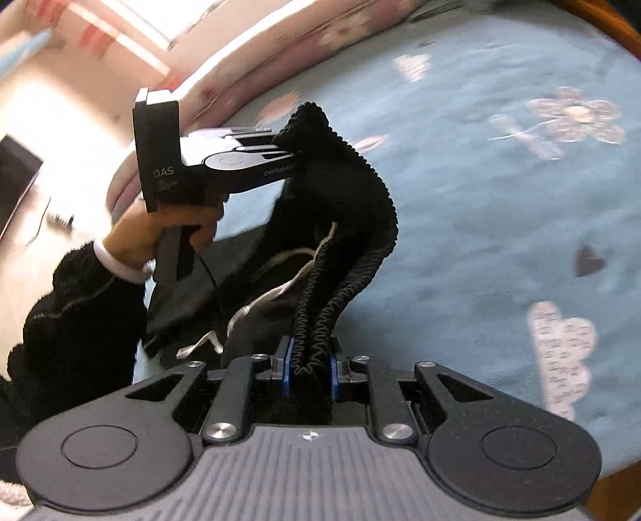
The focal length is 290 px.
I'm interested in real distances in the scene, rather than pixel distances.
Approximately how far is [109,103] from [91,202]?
1.115 meters

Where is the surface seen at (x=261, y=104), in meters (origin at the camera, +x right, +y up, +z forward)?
(-0.159, 0.537, 0.824)

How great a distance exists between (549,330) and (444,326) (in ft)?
0.378

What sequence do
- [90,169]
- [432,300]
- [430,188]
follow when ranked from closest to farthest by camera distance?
[432,300] < [430,188] < [90,169]

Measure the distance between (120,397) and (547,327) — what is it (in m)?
0.320

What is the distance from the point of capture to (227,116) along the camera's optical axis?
92.8cm

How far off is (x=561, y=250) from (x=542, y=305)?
6.7 centimetres

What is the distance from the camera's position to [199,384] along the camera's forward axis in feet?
0.259

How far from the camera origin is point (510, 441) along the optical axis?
4.6 cm

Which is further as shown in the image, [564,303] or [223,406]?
[564,303]

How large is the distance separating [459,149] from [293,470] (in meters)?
0.429

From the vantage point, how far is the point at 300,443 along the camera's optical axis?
0.055 meters

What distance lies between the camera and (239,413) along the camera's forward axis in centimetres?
6.3

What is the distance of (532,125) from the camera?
0.295 metres

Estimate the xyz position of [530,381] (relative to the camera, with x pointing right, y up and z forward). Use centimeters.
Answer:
(20.5, -10.1, 20.9)

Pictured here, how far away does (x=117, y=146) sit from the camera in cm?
207.6

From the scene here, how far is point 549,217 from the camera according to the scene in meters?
0.249

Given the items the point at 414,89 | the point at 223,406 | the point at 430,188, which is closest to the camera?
the point at 223,406

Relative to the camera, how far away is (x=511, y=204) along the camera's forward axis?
28.4cm

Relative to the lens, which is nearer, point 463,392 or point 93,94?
point 463,392

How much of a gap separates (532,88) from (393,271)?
0.401 m

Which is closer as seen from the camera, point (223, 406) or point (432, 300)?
point (223, 406)

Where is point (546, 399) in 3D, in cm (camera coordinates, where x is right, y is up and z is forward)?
(21.8, -11.6, 19.2)
